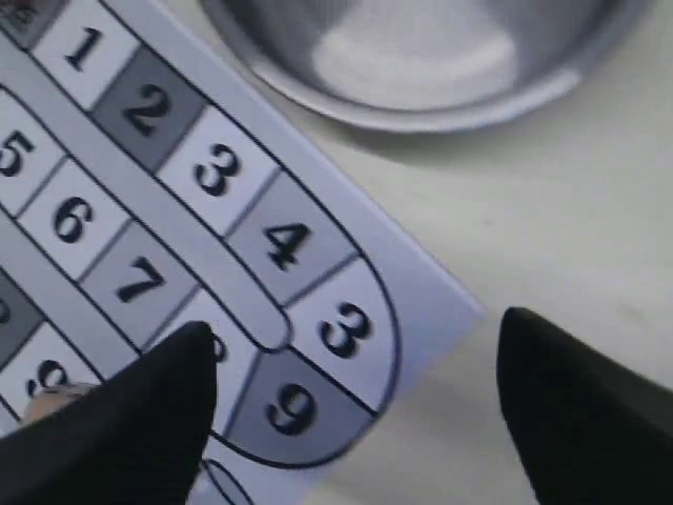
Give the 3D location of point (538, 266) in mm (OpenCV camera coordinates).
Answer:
(81, 14, 207)

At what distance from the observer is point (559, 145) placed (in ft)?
0.679

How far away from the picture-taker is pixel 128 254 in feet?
0.817

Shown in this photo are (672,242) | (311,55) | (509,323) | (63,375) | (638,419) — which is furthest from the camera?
(63,375)

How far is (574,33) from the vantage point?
0.202 metres

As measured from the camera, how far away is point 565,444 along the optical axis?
89 millimetres

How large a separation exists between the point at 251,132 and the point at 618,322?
171mm

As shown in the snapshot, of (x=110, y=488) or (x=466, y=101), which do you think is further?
(x=466, y=101)

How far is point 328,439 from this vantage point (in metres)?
0.224

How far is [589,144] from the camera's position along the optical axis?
205 mm

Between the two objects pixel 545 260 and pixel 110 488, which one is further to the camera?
pixel 545 260

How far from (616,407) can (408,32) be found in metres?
0.183

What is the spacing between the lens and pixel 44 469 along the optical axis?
61 millimetres

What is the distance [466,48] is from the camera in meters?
0.215

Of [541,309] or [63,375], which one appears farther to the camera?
[63,375]

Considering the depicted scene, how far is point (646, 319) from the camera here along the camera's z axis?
19.8 centimetres

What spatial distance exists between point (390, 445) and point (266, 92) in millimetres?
163

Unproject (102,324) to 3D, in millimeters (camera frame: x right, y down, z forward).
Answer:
(-112, 45, 251)

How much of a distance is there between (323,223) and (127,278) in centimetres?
10.0

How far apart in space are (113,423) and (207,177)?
0.177m

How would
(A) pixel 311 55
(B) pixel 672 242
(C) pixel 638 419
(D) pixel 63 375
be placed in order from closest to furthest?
(C) pixel 638 419 → (B) pixel 672 242 → (A) pixel 311 55 → (D) pixel 63 375

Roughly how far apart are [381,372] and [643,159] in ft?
0.436

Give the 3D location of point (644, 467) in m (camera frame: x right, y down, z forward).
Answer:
(0.039, 0.030, 0.066)
